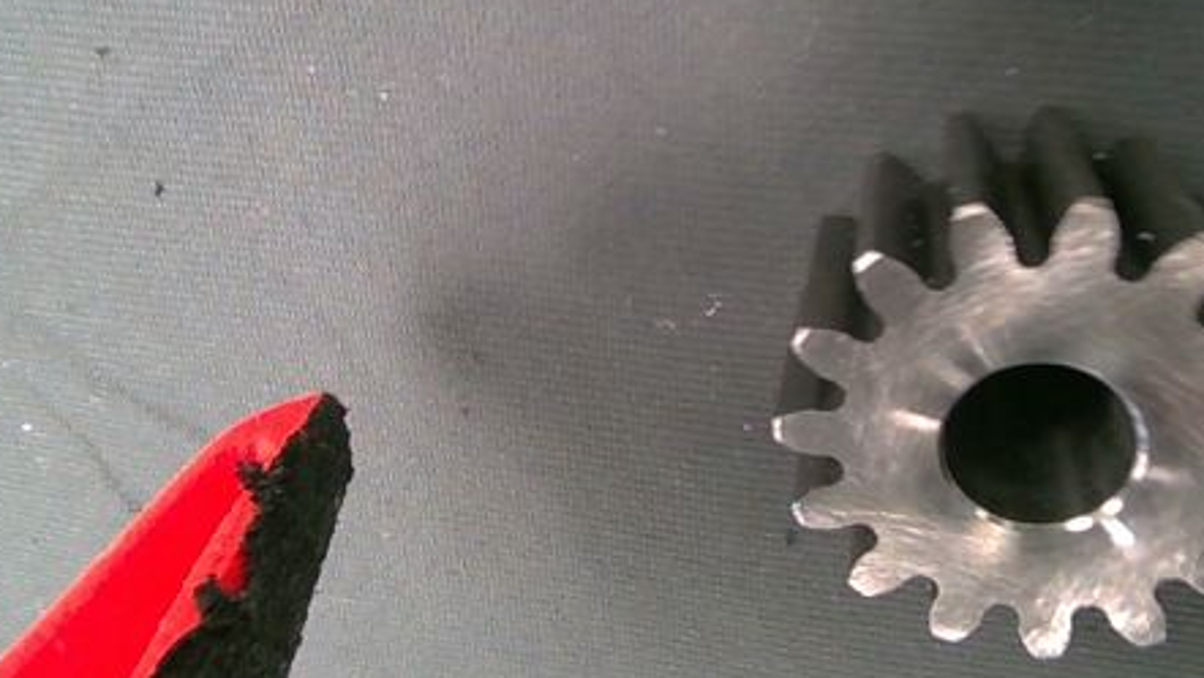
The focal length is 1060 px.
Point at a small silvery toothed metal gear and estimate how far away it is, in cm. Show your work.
Pixel: (1028, 404)
Edge pixels: (862, 205), (1195, 590)
Size in pixels = √((1195 − 862)² + (590 − 205)²) = 509 px
Actual size ≈ 4.2 cm
Depth = focal length × actual size ÷ size in pixels = 1060 × 4.2 ÷ 509 = 8.7 cm
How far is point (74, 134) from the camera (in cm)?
11.8
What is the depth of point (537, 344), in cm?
11.5
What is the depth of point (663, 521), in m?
0.120
